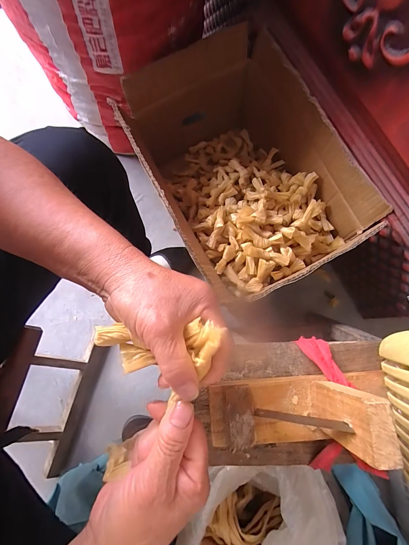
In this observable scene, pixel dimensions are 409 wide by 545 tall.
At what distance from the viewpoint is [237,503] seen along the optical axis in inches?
19.73

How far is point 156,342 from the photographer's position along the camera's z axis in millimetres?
186

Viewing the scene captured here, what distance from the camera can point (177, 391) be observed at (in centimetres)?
19.1

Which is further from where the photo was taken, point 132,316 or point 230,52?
point 230,52

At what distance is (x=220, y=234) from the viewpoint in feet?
1.674

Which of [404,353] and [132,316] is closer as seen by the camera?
[132,316]

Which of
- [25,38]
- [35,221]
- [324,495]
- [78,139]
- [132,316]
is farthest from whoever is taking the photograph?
[25,38]

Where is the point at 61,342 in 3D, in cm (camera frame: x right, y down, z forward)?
(-34.3, 16.7, 66.1)

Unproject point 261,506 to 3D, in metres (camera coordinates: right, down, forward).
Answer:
(0.107, 0.438, 0.512)

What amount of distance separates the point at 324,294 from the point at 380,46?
19.22 inches

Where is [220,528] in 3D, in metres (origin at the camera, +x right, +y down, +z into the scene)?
(0.028, 0.437, 0.468)

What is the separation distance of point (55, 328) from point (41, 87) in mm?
791

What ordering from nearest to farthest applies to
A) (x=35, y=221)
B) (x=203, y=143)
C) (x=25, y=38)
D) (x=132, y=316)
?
(x=132, y=316), (x=35, y=221), (x=25, y=38), (x=203, y=143)

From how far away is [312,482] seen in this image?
407 mm

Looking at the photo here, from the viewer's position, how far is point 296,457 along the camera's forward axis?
292 mm

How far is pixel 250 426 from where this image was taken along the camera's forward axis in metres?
0.270

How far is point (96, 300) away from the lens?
688 millimetres

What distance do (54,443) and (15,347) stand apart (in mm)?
356

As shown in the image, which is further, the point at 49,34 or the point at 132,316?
the point at 49,34

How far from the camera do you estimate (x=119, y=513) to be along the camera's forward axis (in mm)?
180

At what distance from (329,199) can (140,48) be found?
1.461 ft

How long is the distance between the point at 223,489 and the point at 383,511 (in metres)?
0.291

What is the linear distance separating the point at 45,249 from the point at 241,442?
0.249 m
